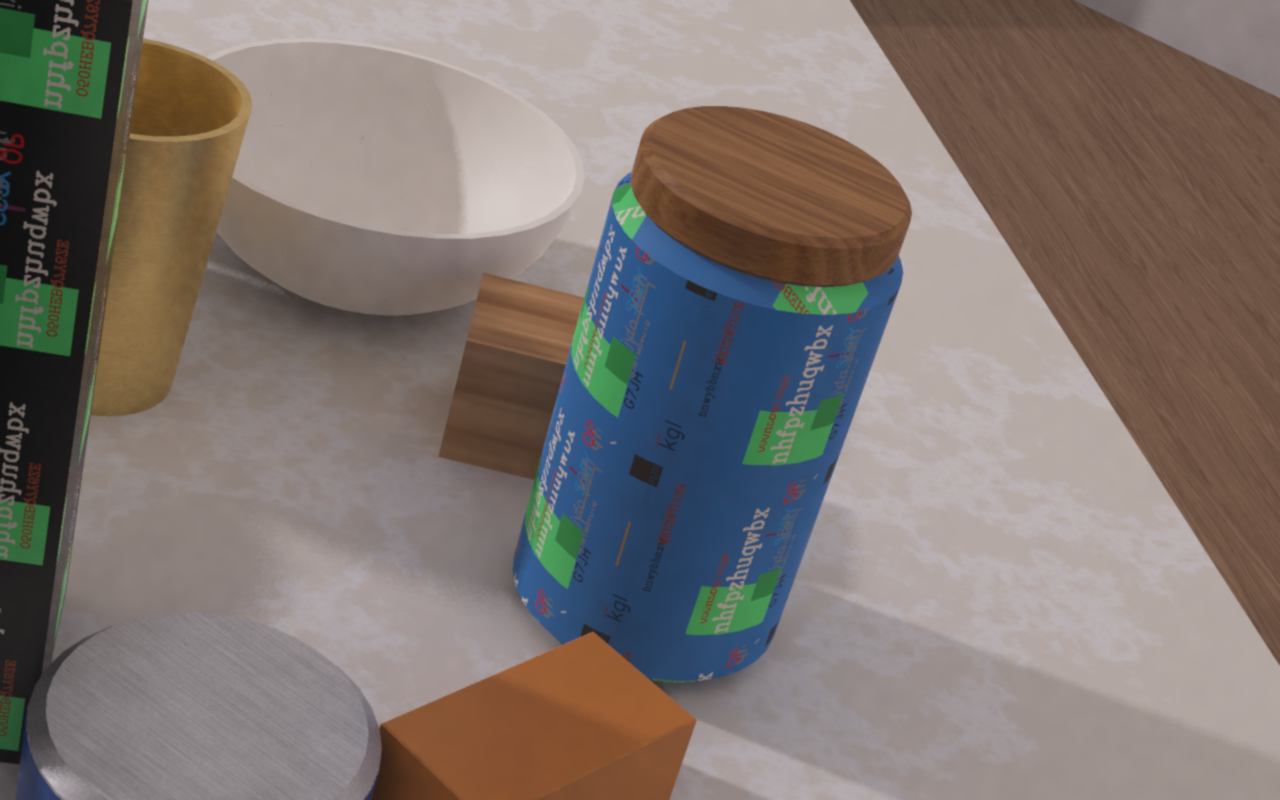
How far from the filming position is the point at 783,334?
563mm

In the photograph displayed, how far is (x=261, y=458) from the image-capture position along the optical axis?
0.675m

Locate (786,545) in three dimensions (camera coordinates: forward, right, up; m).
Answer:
(0.613, 0.041, -0.041)

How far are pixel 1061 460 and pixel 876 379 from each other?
7.5 centimetres

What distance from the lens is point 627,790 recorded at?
0.565 meters

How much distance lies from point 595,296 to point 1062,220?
6.541 ft

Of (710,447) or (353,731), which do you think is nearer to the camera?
(353,731)

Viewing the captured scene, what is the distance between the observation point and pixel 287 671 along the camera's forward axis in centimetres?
54.2

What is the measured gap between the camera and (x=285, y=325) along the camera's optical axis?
74.3 cm

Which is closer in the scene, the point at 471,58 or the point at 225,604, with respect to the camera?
the point at 225,604

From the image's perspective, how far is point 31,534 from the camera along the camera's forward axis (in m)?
0.503

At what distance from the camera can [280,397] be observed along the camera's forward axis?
2.317 ft

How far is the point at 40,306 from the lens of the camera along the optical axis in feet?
1.541

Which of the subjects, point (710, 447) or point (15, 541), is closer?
point (15, 541)

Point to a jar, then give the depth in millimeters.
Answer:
(710, 388), 572 millimeters

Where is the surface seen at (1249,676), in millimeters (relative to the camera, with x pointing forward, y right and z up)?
(711, 200, -91)

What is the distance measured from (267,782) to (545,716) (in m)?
0.081

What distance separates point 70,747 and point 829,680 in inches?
9.53
